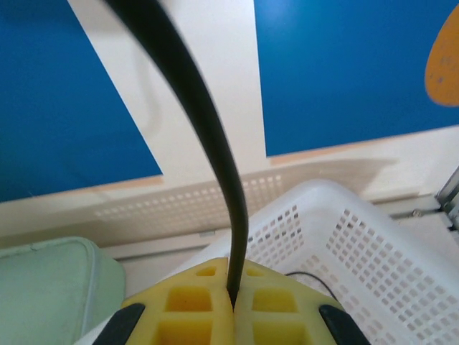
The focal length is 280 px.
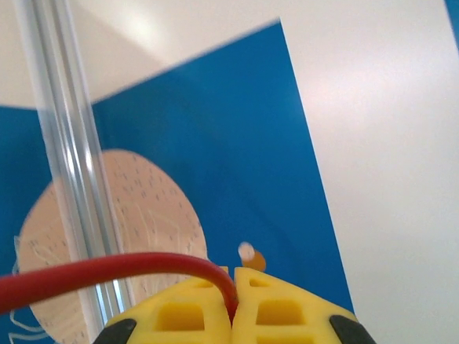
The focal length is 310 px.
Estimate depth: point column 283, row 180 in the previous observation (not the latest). 36.6 cm
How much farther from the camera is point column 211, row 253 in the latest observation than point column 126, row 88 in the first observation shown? 8.8 cm
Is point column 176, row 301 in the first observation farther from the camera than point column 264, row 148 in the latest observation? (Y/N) N
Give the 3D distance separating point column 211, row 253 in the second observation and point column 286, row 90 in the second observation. 18.3 cm
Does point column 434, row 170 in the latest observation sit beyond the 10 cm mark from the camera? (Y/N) Y
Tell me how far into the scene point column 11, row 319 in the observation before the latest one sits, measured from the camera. 29.5 cm
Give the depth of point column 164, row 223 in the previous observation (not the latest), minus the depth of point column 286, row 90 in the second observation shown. 13.3 cm
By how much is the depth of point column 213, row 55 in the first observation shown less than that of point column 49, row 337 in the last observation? 8.8 cm
